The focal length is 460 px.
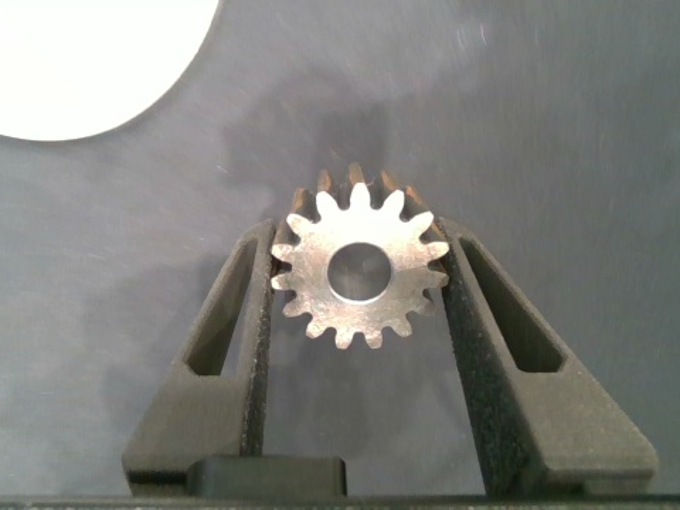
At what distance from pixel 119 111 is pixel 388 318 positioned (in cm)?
12.4

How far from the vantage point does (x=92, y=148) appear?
17.1 cm

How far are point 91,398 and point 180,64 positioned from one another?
14.9 cm

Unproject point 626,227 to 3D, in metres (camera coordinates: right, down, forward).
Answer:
(0.111, -0.011, 0.184)

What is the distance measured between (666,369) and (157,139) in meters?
0.228

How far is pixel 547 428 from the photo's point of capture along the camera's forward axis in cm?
6.8

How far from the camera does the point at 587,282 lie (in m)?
0.189

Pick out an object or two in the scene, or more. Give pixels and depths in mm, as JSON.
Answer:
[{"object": "disc", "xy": [36, 71], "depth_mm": 156}]

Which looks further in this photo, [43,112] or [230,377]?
[43,112]

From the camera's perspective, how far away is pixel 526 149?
0.175 meters

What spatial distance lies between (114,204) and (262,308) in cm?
12.1

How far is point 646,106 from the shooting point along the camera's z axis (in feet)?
0.567

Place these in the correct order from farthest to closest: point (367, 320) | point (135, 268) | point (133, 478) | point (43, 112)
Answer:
point (135, 268) → point (43, 112) → point (367, 320) → point (133, 478)

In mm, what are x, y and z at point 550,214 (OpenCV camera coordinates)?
(81, -16, 182)

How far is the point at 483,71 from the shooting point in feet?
0.551

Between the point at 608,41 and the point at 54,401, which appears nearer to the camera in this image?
the point at 608,41

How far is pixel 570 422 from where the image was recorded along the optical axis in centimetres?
6.8

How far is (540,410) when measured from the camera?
0.230 ft
